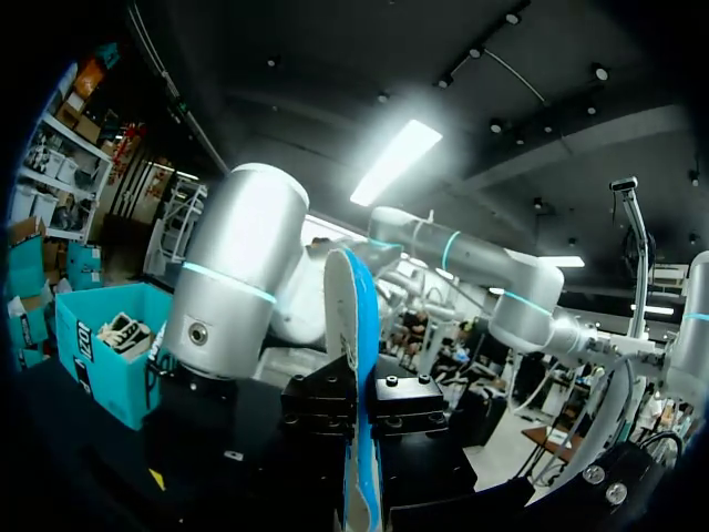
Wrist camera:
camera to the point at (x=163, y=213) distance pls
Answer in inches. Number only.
115.2
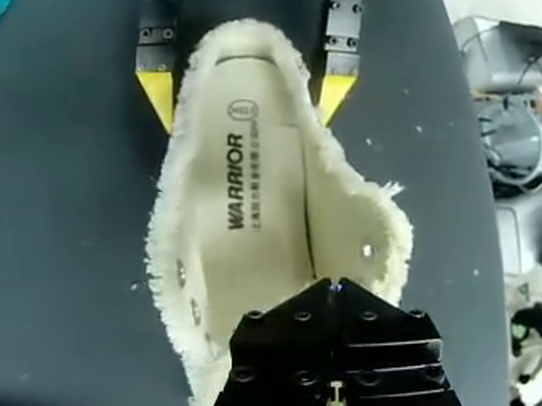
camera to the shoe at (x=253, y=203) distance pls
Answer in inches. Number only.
7.3
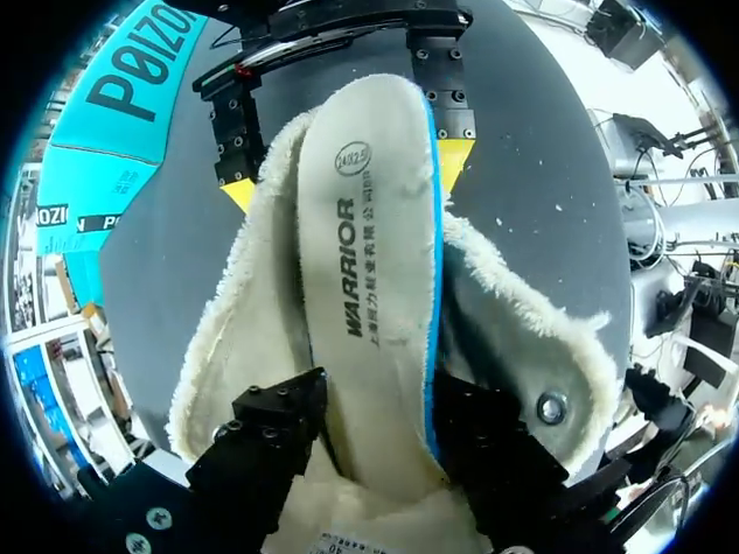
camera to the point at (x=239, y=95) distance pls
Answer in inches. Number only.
3.2
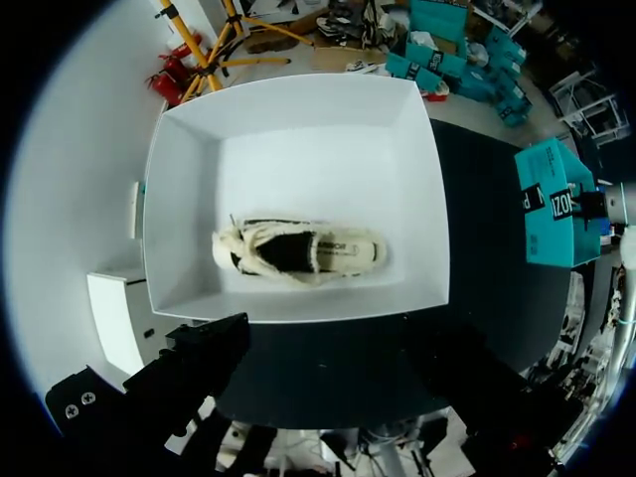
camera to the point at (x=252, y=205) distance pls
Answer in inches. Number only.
13.4
